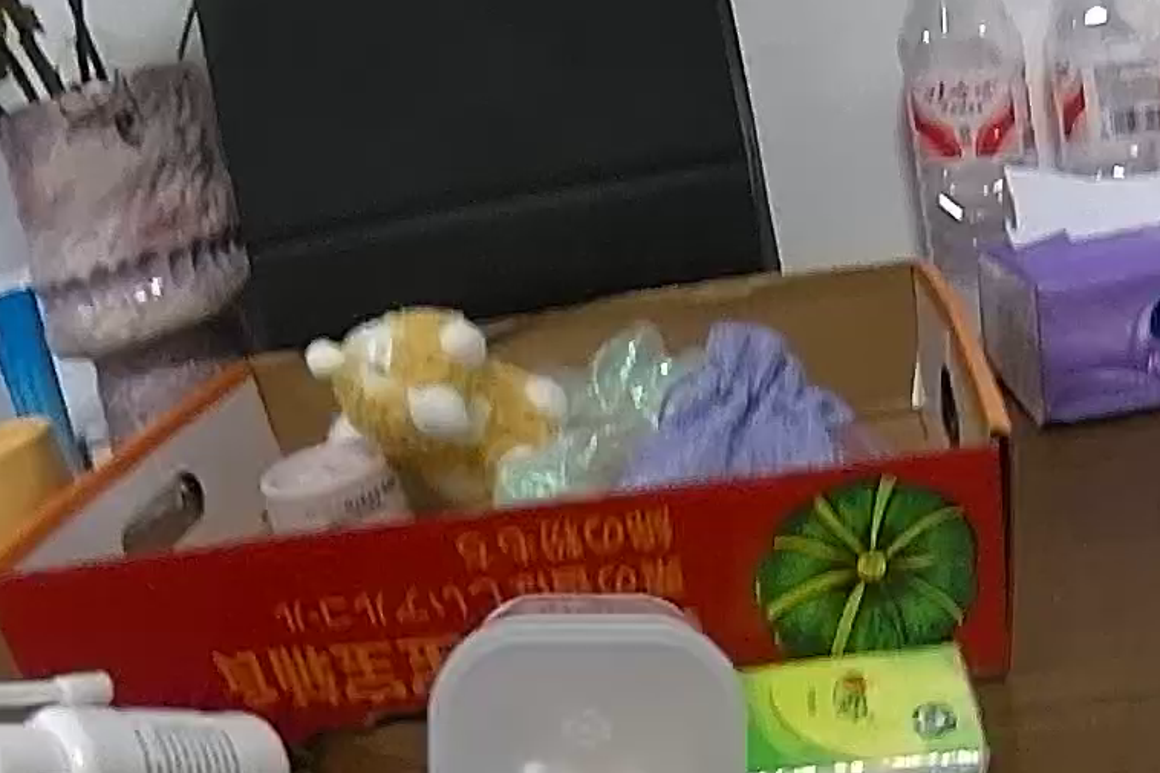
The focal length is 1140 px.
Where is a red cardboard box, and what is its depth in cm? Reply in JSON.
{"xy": [326, 631], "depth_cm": 32.9}
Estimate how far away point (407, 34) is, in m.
0.487
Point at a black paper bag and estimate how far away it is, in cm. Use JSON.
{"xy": [472, 43], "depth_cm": 48.2}
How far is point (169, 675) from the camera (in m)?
0.350
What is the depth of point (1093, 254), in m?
0.446
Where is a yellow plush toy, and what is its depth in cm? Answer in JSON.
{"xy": [420, 389], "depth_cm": 39.7}
